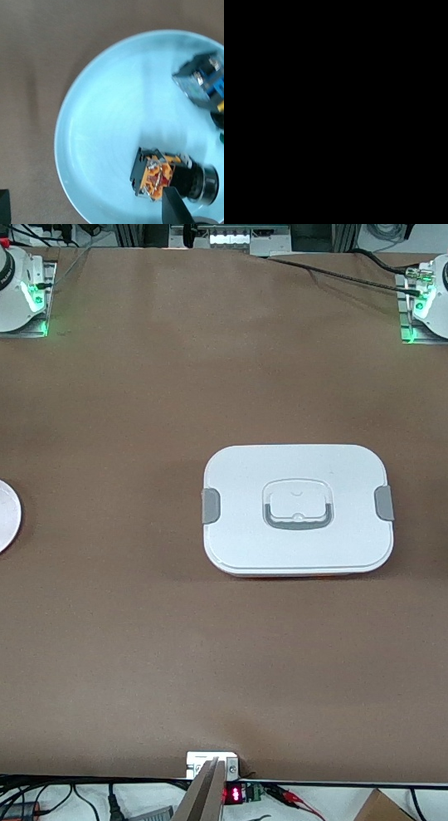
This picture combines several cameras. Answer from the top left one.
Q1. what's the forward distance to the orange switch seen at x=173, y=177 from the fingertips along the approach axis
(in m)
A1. I'd say 0.041 m.

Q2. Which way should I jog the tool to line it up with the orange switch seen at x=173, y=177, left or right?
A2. That's right.

